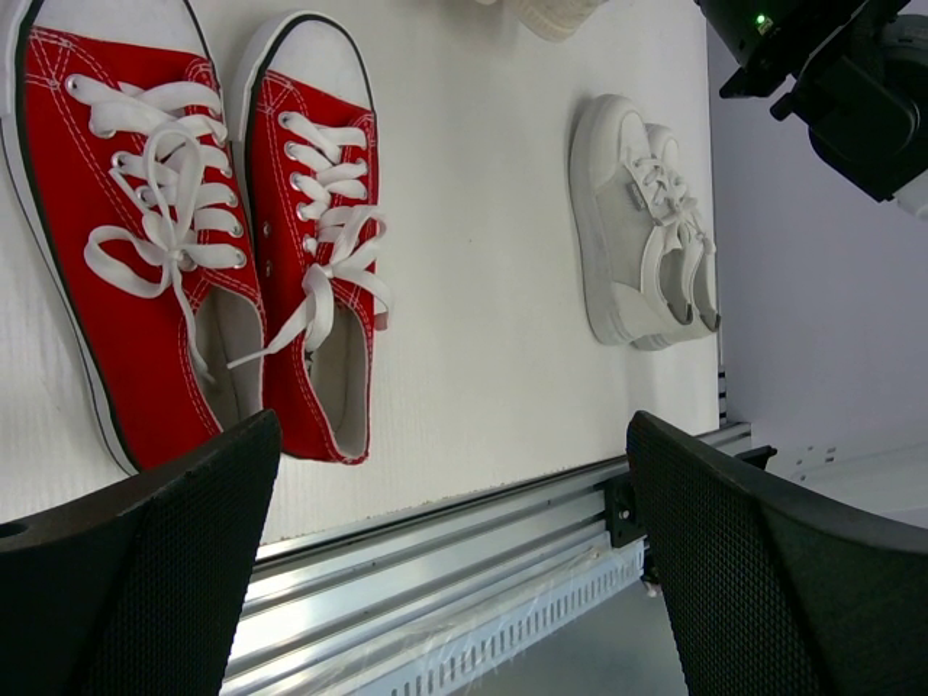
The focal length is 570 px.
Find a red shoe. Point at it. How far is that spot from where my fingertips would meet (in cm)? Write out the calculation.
Where the fingertips would meet: at (452, 421), depth ~ 14.9 cm
Red shoe: at (113, 131), depth ~ 23.2 cm
Forward = object depth - fingertip depth = 23.2 - 14.9 = 8.3 cm
Right of the fingertips ~ -14.2 cm
Down from the fingertips ~ -10.9 cm
Distance = sqrt(forward**2 + right**2 + down**2) = sqrt(8.3**2 + (-14.2)**2 + (-10.9)**2) = 19.7 cm
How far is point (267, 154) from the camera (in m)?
0.282
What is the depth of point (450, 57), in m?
0.432
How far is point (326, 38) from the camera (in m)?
0.304
